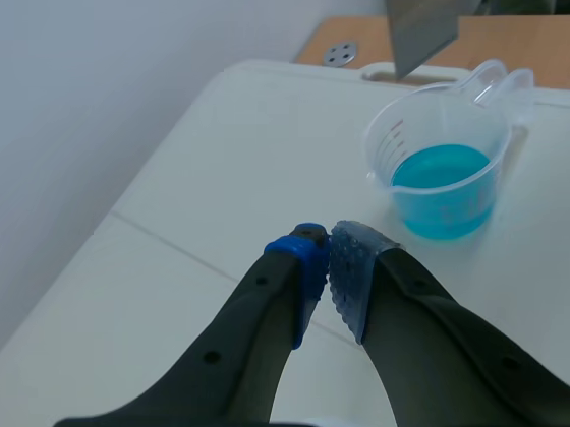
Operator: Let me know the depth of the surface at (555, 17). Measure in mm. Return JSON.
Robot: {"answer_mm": 669}
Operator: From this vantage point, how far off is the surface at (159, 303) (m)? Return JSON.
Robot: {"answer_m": 0.396}
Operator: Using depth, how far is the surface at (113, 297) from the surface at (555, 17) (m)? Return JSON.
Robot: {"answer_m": 0.801}
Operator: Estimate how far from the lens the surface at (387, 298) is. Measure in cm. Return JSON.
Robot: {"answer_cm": 9.5}
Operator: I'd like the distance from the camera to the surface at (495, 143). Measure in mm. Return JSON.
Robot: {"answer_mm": 284}
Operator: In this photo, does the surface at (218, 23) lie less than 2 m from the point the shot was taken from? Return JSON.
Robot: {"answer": true}
